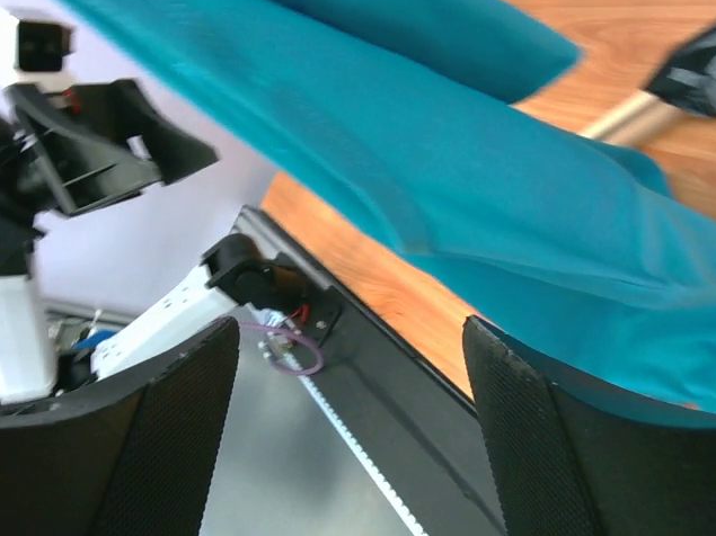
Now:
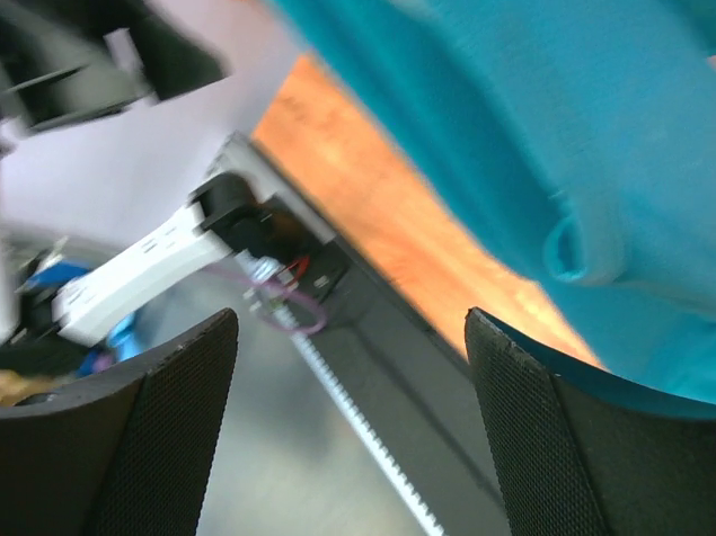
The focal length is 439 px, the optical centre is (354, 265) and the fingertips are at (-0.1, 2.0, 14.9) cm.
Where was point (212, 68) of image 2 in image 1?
[210, 155]
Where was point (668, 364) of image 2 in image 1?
[598, 353]
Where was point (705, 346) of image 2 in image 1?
[627, 328]
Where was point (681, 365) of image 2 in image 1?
[611, 353]
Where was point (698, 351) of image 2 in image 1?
[623, 334]
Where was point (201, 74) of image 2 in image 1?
[200, 161]
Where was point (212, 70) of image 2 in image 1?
[210, 157]
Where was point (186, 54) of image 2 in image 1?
[190, 147]
